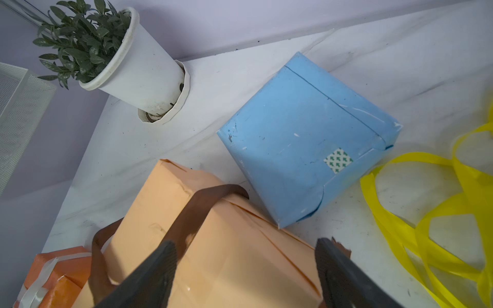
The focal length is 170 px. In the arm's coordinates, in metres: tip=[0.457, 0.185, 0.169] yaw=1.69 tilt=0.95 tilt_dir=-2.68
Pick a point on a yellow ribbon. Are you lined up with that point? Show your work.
Yellow ribbon: at (427, 226)
Where the gripper would land, going straight down: (258, 246)
Error right in the image ≈ 0.131 m
Error up in the image ≈ 0.015 m
Image right, in the arm's axes = (cos(yaw), sin(yaw)) = (cos(1.69), sin(1.69)) = (-0.119, 0.993)
Image up, in the arm's axes = (-sin(yaw), cos(yaw)) = (-0.993, -0.119)
Move = error right * image right + error up * image up = 0.131 * (-0.119, 0.993) + 0.015 * (-0.993, -0.119) = (-0.030, 0.128) m
New position = tip + move = (0.457, 0.185) + (-0.030, 0.128) = (0.427, 0.313) m
Distance to move = sqrt((-0.030)^2 + 0.128^2) = 0.131 m
Lined up (within 0.02 m)? 0.131 >= 0.02, so no
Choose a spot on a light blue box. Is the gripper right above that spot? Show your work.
Light blue box: at (306, 138)
Where the gripper would land, going straight down: (258, 246)
Error right in the image ≈ 0.036 m
Error up in the image ≈ 0.087 m
Image right, in the arm's axes = (cos(yaw), sin(yaw)) = (cos(1.69), sin(1.69)) = (-0.119, 0.993)
Image up, in the arm's axes = (-sin(yaw), cos(yaw)) = (-0.993, -0.119)
Move = error right * image right + error up * image up = 0.036 * (-0.119, 0.993) + 0.087 * (-0.993, -0.119) = (-0.091, 0.025) m
New position = tip + move = (0.457, 0.185) + (-0.091, 0.025) = (0.366, 0.210) m
Distance to move = sqrt((-0.091)^2 + 0.025^2) = 0.094 m
Lined up (within 0.02 m)? 0.094 >= 0.02, so no
